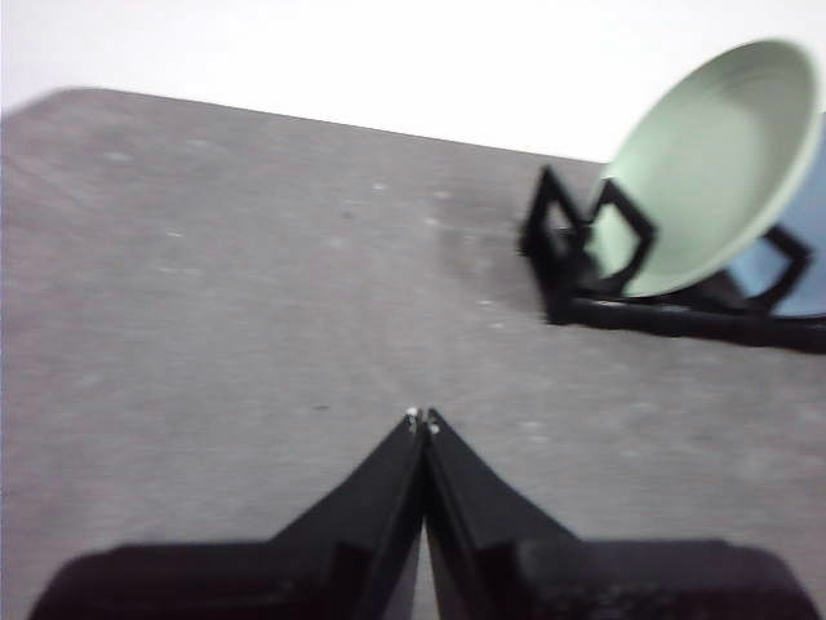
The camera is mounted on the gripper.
### Is the green plate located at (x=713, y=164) positioned less than 530 mm from the arm's fingertips? (Y/N)
Y.

